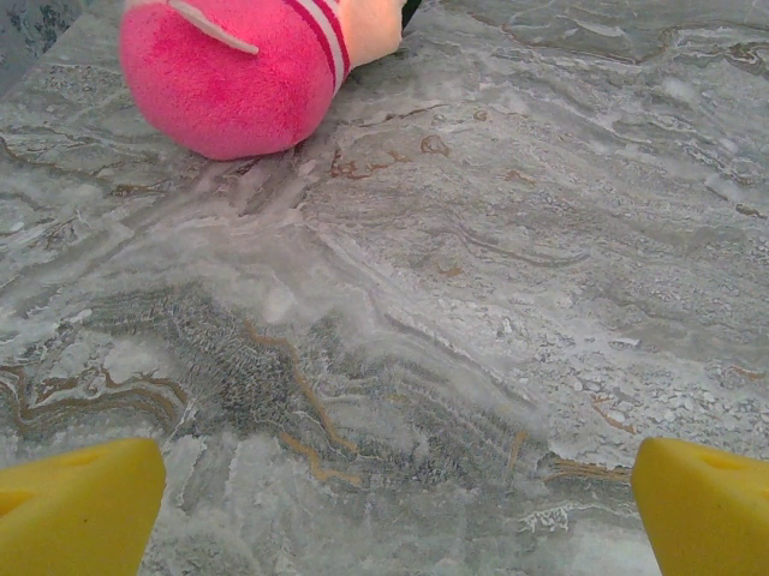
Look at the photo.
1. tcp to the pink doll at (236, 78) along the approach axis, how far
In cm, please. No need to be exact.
Estimated 12 centimeters.
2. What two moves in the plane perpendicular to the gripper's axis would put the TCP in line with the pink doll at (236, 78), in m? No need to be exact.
To center the pink doll at (236, 78) on the tool axis, the gripper moves 0.06 meters to the left and 0.07 meters up.
